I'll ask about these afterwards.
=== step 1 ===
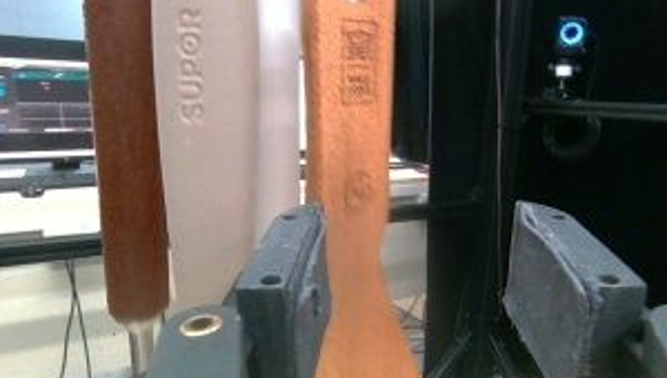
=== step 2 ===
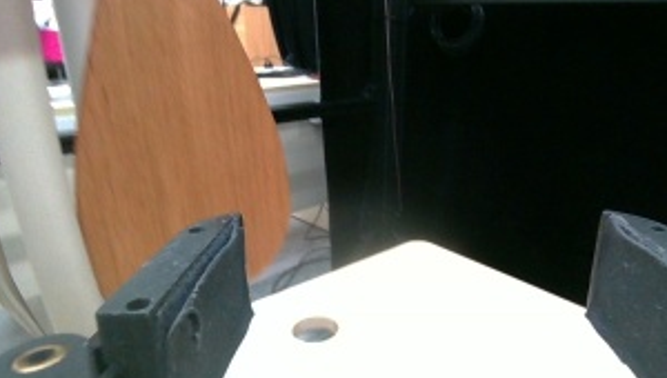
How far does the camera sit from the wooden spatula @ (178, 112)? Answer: approximately 0.15 m
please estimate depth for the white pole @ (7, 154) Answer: approximately 0.12 m
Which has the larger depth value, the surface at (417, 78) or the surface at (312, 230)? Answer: the surface at (312, 230)
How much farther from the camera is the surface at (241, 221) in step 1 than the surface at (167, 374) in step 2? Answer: 0.04 m
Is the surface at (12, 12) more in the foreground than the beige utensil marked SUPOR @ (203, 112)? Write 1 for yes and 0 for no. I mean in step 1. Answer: 0
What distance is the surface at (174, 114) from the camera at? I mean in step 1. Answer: approximately 0.11 m
